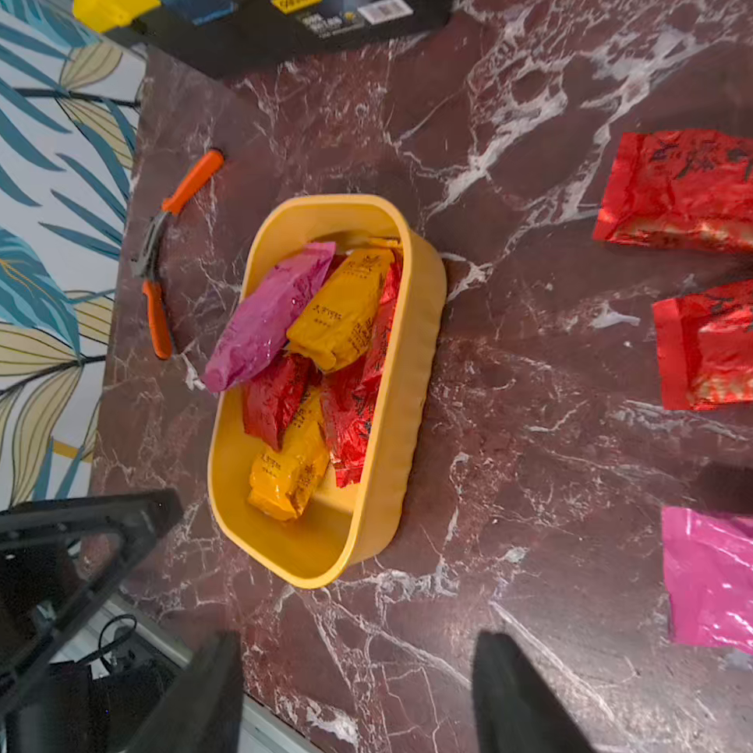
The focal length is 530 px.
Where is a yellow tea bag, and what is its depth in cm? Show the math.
Position in the image: (286, 475)
Edges: (264, 511), (322, 410)
Apparent size = sqrt((322 - 264)^2 + (511 - 410)^2) = 116 px
True size ≈ 8.8 cm
Depth = focal length * true size / apparent size = 530 * 8.8 / 116 = 40.2 cm
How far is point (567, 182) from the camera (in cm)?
32.5
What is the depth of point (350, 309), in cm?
35.8
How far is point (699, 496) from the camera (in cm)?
26.2
